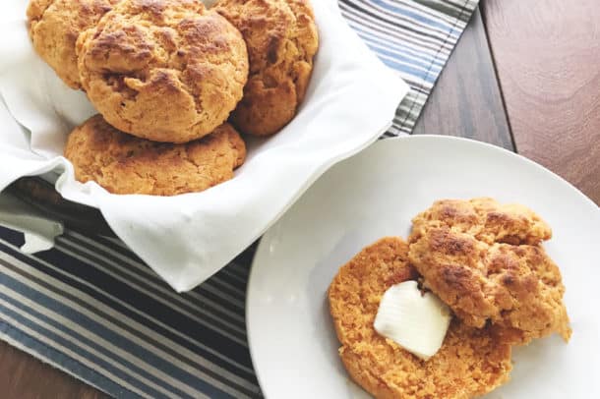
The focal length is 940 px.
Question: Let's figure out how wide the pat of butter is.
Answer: 30 millimeters

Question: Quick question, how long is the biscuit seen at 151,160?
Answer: 70 millimeters

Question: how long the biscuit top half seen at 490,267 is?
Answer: 77 millimeters

